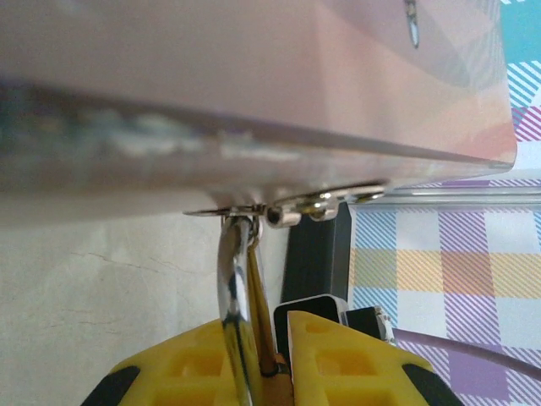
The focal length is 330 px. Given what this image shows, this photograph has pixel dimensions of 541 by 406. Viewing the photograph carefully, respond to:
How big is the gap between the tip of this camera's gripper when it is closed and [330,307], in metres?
0.108

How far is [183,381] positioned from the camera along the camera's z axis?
58 millimetres

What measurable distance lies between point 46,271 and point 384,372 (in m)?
0.141

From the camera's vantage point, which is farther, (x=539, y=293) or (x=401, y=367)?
(x=539, y=293)

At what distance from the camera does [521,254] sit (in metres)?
0.647

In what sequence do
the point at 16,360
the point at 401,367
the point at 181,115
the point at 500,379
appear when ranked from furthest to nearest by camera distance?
the point at 500,379 → the point at 16,360 → the point at 401,367 → the point at 181,115

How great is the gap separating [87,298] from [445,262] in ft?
2.295

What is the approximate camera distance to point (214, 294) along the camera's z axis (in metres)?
0.281

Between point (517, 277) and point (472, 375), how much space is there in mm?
205

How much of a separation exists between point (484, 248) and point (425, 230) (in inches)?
4.53

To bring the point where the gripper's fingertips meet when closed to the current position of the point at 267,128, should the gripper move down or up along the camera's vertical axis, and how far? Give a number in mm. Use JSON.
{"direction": "up", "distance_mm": 45}

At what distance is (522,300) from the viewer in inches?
24.16

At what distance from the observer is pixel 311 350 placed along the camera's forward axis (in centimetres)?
6.8

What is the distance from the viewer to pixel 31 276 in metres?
0.134

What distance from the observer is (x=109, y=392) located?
55 mm

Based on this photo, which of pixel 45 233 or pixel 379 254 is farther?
pixel 379 254

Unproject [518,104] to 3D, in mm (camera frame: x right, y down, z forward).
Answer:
(377, -148, 489)

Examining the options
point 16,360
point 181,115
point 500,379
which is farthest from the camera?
point 500,379

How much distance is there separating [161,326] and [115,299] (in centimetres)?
4.8

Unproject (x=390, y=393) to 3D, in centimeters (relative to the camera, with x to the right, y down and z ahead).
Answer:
(2.1, 3.3, 5.7)

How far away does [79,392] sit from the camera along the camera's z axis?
0.511ft

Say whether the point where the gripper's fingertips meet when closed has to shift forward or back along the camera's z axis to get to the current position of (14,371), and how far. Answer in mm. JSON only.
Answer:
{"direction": "forward", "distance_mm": 36}

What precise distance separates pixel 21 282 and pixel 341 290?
0.466 meters

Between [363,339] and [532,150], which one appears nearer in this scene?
[363,339]

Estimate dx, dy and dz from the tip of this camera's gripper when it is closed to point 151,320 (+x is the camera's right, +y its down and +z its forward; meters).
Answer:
(-0.071, 0.037, 0.112)

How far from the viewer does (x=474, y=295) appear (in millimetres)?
641

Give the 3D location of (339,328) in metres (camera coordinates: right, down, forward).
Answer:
(0.017, 0.029, 0.078)
